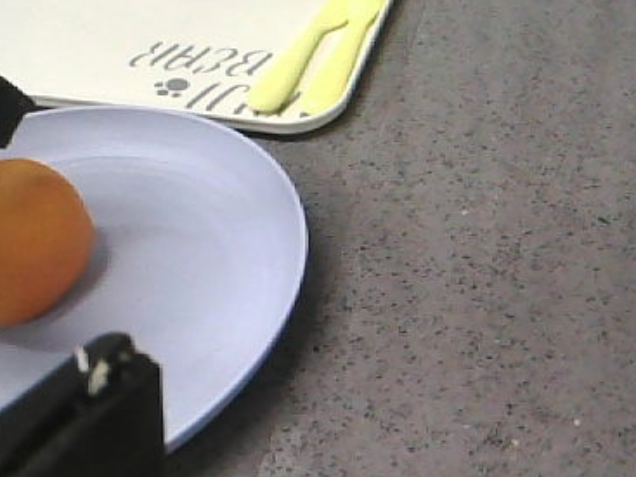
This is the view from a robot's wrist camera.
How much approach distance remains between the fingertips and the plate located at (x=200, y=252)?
25.7 centimetres.

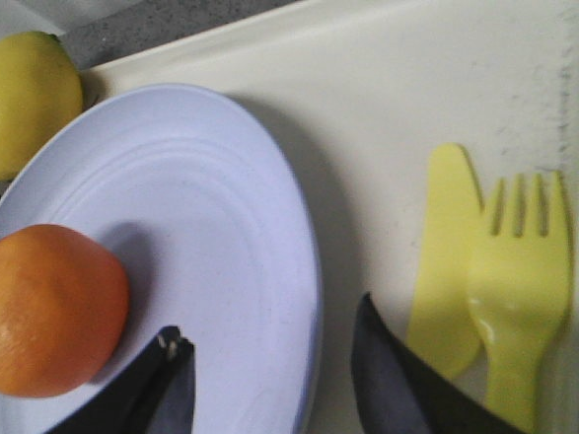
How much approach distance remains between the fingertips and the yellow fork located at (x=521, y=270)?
2.9 centimetres.

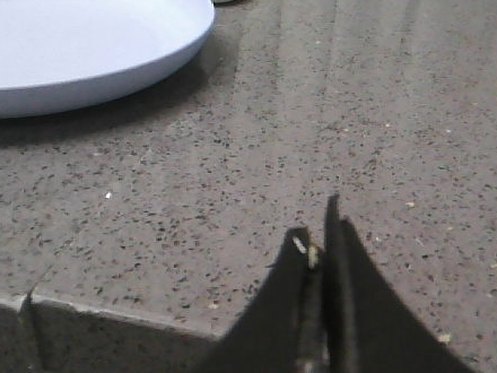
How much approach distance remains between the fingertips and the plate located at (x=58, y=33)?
26.9 centimetres.

